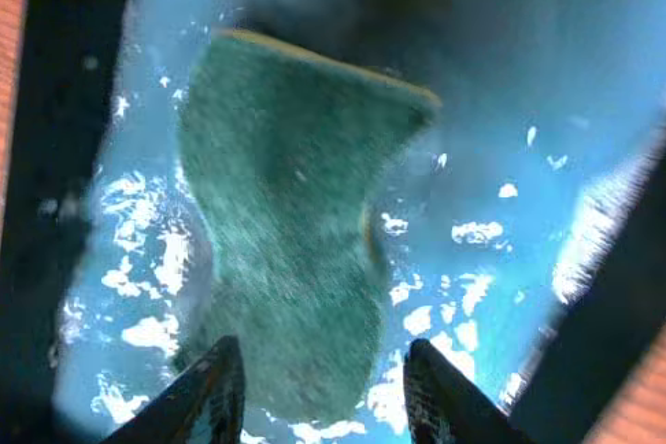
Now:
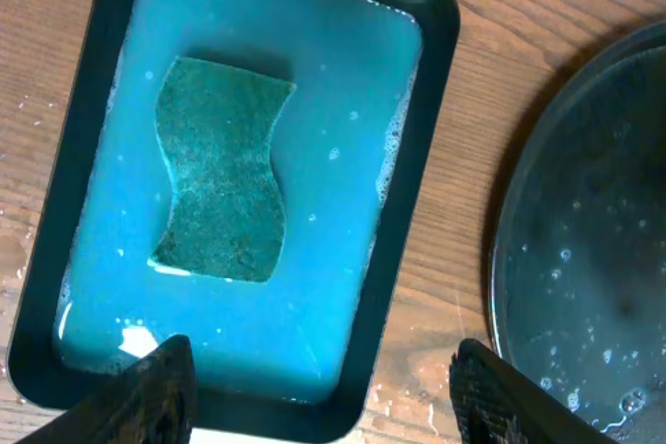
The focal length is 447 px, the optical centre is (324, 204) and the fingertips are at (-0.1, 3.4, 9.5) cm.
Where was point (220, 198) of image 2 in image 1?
[277, 303]
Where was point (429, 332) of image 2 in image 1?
out of view
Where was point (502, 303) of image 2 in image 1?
out of view
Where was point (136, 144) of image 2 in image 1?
[150, 175]
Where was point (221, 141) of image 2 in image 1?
[283, 209]
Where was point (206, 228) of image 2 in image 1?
[255, 339]
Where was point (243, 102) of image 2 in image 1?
[331, 136]
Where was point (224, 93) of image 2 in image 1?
[296, 120]
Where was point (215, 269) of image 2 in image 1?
[265, 398]
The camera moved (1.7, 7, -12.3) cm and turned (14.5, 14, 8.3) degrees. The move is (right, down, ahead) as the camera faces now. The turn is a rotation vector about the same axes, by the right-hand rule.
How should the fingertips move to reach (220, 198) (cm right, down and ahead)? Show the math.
In image 1: (277, 303)
Lens distortion: small
Without the rotation = (277, 303) rotated by (-14.5, -14, -8.3) degrees = (177, 458)
Parallax in y = 458 - 198 = 260 px
Pixels from centre = 458 - 204 = 254 px
Depth = (focal length * move down - pixels from centre * move ahead) / parallax = (447 * 7 - 254 * (-12.3)) / 260 = (3129 - (-3124.2)) / 260 = 6253.2 / 260 = 24.1 cm
Right of the camera = (x - centre x) * depth / focal length = (220 - 324) * 24.1 / 447 = -5.6 cm
Down from the camera = (y - centre y) * depth / focal length = (198 - 204) * 24.1 / 447 = -0.3 cm
Offset = (right, down, depth) - fingertips = (-5.6, -0.3, 24.1) - (-0.1, 3.4, 9.5) = (-5.5, -3.7, 14.6) cm
Between the fingers? no
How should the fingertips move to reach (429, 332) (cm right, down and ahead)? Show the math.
In image 1: out of view, so can't triangulate
Estimated depth: about 30.1 cm
Right of the camera = (x - centre x) * depth / focal length = (429 - 324) * 30.1 / 447 = 7.1 cm
Down from the camera = (y - centre y) * depth / focal length = (332 - 204) * 30.1 / 447 = 8.6 cm
Offset = (right, down, depth) - fingertips = (7.1, 8.6, 30.1) - (-0.1, 3.4, 9.5) = (7.2, 5.2, 20.6) cm
Between the fingers? no
